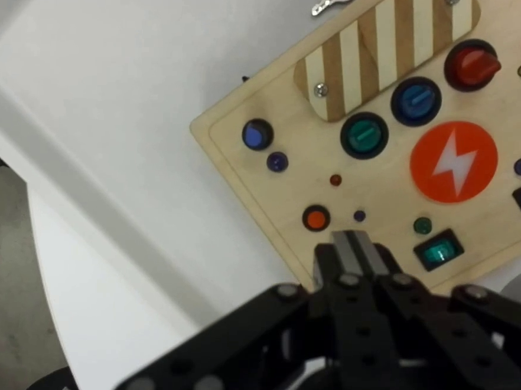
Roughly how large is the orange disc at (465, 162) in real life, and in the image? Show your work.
Actual size ≈ 3.9 cm
Endpoints: (410, 162), (497, 162)
Apparent size = 497 − 410 = 87 px
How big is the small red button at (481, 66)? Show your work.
Actual size ≈ 1.9 cm
Endpoints: (453, 66), (501, 66)
Apparent size = 501 − 453 = 48 px
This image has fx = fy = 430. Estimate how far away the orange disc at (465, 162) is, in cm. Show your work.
Depth = focal length × actual size ÷ apparent size = 430 × 3.9 ÷ 87 = 19.3 cm
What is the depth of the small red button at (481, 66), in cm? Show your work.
Depth = focal length × actual size ÷ apparent size = 430 × 1.9 ÷ 48 = 17.0 cm
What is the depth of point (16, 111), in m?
0.249
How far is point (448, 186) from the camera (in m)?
0.202
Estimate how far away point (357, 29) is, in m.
0.186
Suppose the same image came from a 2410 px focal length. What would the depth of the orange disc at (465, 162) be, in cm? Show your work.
Depth = focal length × actual size ÷ apparent size = 2410 × 3.9 ÷ 87 = 108.0 cm
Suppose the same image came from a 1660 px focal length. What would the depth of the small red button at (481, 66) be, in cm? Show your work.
Depth = focal length × actual size ÷ apparent size = 1660 × 1.9 ÷ 48 = 65.7 cm
